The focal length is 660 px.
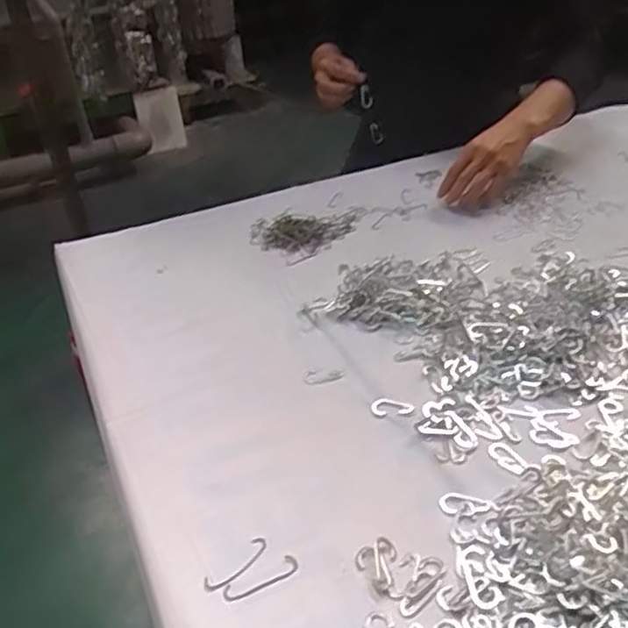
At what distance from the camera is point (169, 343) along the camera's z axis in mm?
696

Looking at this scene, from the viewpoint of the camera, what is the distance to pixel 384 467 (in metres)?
0.536

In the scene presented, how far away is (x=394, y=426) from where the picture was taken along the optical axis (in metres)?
0.571

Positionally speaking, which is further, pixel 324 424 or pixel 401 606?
pixel 324 424

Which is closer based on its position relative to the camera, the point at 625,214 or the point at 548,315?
the point at 548,315

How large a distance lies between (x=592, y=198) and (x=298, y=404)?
593 millimetres

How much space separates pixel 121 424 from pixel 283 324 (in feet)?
0.660

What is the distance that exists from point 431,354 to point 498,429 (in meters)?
0.108

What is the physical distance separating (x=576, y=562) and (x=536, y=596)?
35 millimetres

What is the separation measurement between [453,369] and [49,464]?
1366mm

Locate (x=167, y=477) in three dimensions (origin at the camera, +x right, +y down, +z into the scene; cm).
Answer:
(-12.1, 13.6, 54.9)

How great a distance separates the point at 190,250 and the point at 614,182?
2.081 ft

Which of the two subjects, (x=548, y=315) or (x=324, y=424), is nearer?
(x=324, y=424)

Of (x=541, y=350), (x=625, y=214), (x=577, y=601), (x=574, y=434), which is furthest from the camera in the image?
(x=625, y=214)

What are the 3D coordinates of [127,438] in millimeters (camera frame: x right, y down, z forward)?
(-167, 111, 593)

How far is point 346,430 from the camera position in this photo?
1.886ft

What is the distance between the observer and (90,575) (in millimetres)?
1432

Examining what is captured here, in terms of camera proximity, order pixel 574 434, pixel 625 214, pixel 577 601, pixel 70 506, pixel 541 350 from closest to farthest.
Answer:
pixel 577 601, pixel 574 434, pixel 541 350, pixel 625 214, pixel 70 506

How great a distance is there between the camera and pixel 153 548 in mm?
494

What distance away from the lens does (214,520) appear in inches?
19.76

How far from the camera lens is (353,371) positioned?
2.126ft

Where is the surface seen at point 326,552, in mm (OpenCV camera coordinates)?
(9, 170, 471)

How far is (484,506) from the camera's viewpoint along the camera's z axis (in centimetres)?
49.4
